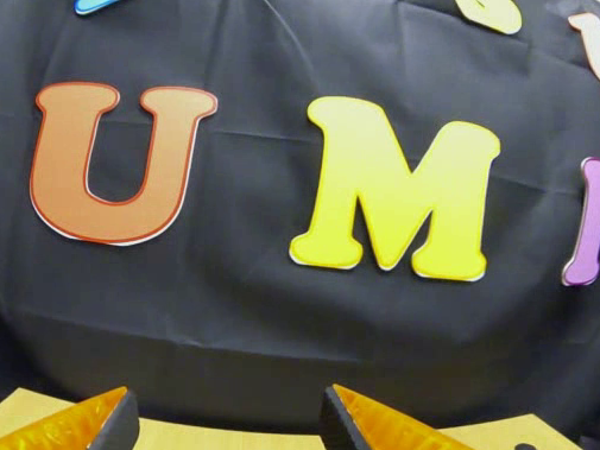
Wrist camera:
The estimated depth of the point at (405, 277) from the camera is 20.2 inches.
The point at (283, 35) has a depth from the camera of 18.9 inches.
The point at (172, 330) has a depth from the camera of 19.0 inches.
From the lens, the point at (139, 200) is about 18.5 inches away.
